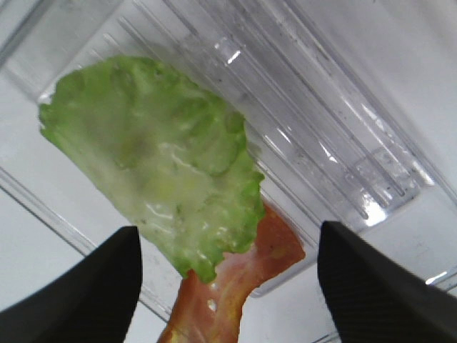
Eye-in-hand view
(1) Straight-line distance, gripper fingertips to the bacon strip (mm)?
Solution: approximately 78 mm
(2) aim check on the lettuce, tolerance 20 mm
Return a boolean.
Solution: false
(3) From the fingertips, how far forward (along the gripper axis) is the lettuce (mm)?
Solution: approximately 41 mm
